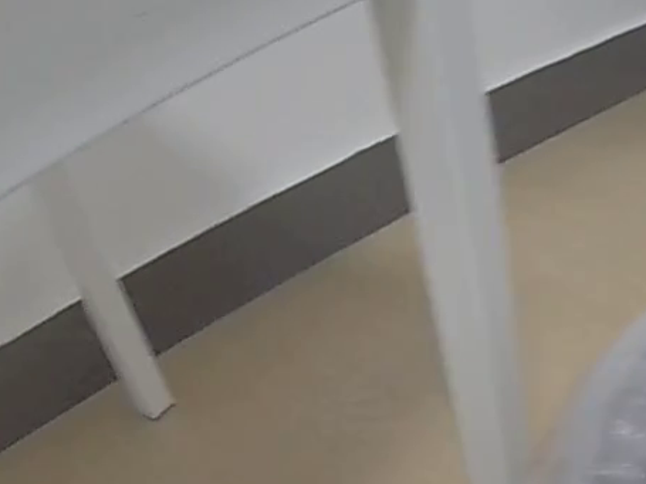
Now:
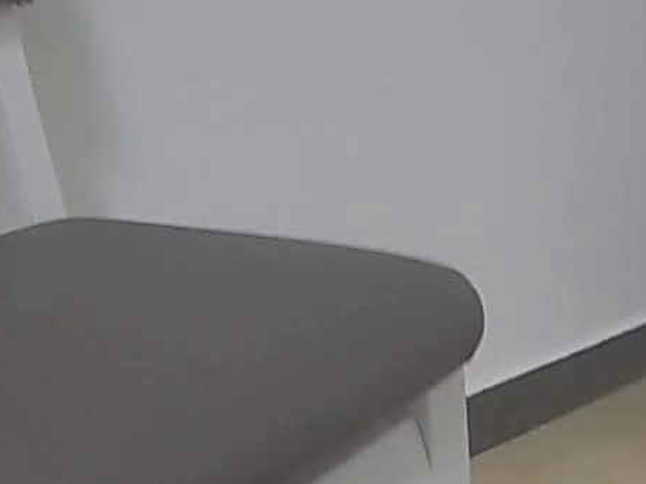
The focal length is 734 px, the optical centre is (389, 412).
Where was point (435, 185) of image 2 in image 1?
out of view
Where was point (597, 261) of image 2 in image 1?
out of view
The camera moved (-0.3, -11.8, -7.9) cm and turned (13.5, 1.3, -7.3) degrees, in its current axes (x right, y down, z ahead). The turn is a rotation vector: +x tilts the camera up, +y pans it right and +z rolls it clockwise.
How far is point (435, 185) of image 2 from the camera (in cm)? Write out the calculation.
Same point in image 1: out of view, so can't triangulate
Depth by eye ~ 78.7 cm
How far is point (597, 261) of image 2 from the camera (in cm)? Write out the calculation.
Same point in image 1: out of view, so can't triangulate
Depth by eye ~ 97.0 cm
